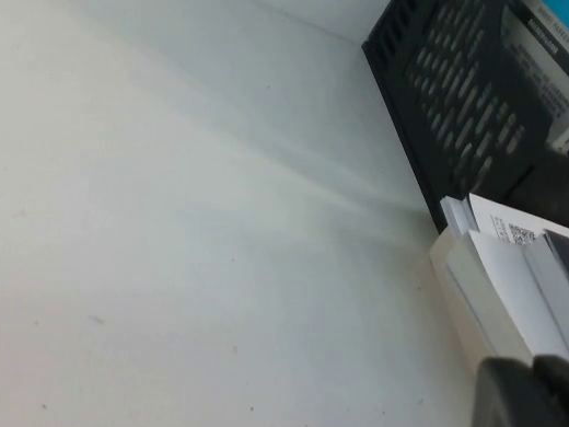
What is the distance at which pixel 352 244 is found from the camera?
0.39m

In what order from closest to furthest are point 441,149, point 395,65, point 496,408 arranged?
point 496,408, point 441,149, point 395,65

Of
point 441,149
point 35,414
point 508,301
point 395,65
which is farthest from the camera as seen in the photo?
point 395,65

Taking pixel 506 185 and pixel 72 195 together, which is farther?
pixel 506 185

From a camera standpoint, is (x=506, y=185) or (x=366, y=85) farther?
(x=366, y=85)

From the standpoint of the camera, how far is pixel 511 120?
41.8 centimetres

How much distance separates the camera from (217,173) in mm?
378

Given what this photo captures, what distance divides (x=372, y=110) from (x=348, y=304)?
0.24 m

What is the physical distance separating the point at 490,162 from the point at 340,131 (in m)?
0.11

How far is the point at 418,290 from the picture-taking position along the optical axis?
39.0 centimetres

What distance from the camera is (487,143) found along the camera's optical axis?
43.2 centimetres

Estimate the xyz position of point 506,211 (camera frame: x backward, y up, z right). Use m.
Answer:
(-0.393, 0.001, 0.130)

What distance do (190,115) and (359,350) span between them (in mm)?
178

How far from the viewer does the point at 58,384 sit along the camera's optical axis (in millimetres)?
239

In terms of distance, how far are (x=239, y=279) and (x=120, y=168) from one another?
0.279 ft

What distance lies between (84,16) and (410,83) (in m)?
0.25

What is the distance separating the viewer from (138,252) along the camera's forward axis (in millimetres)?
305

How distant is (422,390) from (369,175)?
175mm

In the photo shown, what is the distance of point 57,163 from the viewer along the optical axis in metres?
0.32

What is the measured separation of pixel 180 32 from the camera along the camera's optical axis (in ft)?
1.55

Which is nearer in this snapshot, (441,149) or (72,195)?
(72,195)

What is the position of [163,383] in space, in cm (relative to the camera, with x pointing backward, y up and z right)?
(-26.1, -6.8, -4.8)

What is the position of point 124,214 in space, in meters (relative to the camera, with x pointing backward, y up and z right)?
(-0.318, 0.000, -0.077)
